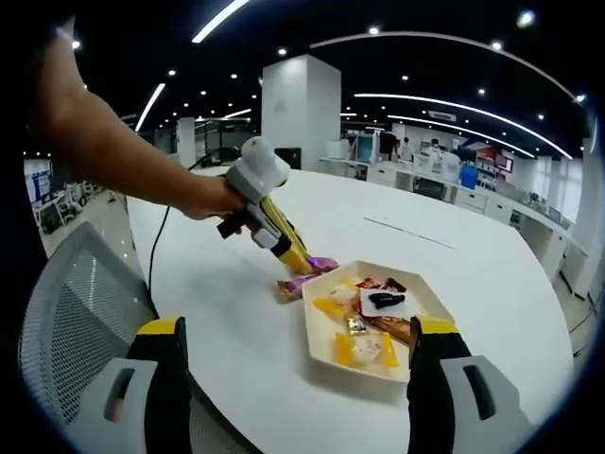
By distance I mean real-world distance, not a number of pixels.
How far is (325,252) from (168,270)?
326 millimetres

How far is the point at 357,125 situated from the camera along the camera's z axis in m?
5.347

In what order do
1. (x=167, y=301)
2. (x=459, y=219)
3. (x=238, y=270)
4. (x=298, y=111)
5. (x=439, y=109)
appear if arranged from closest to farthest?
(x=167, y=301)
(x=238, y=270)
(x=459, y=219)
(x=298, y=111)
(x=439, y=109)

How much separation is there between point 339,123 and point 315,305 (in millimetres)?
3656

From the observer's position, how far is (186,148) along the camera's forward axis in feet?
15.643

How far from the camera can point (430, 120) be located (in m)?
4.316

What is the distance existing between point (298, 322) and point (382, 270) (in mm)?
163

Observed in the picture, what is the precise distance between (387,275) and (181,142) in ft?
20.177

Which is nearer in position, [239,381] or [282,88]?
[239,381]

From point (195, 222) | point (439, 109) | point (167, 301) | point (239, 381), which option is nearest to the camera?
point (239, 381)

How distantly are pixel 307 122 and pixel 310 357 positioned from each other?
2991 millimetres

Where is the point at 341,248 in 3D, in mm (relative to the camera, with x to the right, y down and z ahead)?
(92, 37, 430)

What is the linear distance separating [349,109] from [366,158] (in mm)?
3885

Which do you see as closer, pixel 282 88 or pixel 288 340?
pixel 288 340

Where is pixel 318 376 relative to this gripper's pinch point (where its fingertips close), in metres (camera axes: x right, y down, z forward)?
(0.008, 0.101, 0.044)

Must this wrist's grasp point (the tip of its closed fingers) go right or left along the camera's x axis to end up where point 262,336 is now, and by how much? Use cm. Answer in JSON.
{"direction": "left", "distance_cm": 5.8}

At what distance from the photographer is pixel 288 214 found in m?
0.618

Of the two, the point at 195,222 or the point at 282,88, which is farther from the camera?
the point at 282,88

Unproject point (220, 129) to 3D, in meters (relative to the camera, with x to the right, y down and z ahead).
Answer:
(-2.305, -2.982, 4.949)

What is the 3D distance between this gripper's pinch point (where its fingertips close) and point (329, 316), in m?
0.136

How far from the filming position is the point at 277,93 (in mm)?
2695

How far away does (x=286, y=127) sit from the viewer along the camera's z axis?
110.68 inches

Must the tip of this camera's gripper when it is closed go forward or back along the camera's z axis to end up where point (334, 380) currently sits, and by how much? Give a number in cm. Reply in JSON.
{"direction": "forward", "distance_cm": 3.9}

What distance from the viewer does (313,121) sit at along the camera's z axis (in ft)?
8.893

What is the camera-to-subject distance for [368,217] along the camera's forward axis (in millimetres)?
608

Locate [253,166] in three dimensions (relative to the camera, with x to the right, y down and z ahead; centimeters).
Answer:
(-6.0, -8.4, 24.7)

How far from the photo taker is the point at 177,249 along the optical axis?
0.401 m
